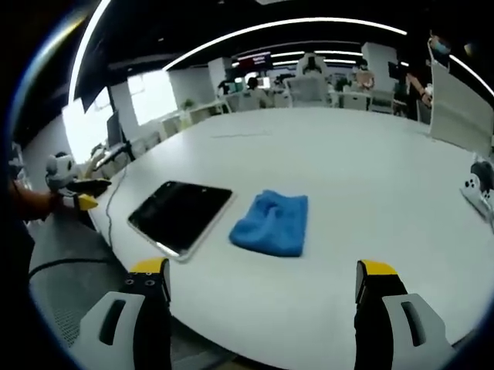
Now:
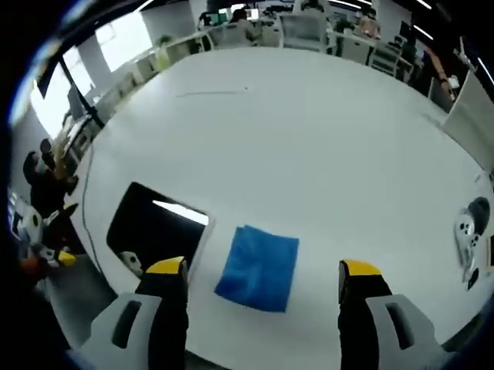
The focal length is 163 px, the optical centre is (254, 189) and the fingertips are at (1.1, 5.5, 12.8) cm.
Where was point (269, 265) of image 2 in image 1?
[283, 215]
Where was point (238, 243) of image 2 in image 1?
[257, 200]
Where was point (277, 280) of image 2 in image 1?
[291, 226]
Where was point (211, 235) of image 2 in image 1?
[231, 205]
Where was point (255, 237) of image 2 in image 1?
[272, 195]
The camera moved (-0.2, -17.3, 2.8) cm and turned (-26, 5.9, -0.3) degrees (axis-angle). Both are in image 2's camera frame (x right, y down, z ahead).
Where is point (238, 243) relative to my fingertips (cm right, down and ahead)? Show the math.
In image 1: (257, 200)
Lens distortion: small
Without the rotation = (257, 200) rotated by (26, -5.9, 0.3) degrees = (240, 122)
Shift in y = 122 - 243 = -121 px
Pixels from centre = 122 - 189 = -67 px
Depth = (focal length * move down - pixels from centre * move ahead) / shift = (163 * (-17.3) - (-67) * 2.8) / (-121) = (-2819.9 - (-187.6)) / (-121) = -2632.3 / (-121) = 21.8 cm
Right of the camera ~ -2.2 cm
Down from the camera ~ 7.6 cm
Offset = (right, down, depth) - fingertips = (-2.2, 7.6, 21.8) - (1.1, 5.5, 12.8) = (-3.3, 2.1, 9.0) cm
If I closed now, would that point be between the fingertips? no
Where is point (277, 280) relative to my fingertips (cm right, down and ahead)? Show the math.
In image 1: (291, 226)
Lens distortion: too large to triangulate
Estimated depth ~ 18.7 cm
Right of the camera ~ 2.9 cm
Down from the camera ~ 12.0 cm
Offset = (right, down, depth) - fingertips = (2.9, 12.0, 18.7) - (1.1, 5.5, 12.8) = (1.8, 6.5, 5.9) cm
If I closed now, would that point be between the fingertips? no
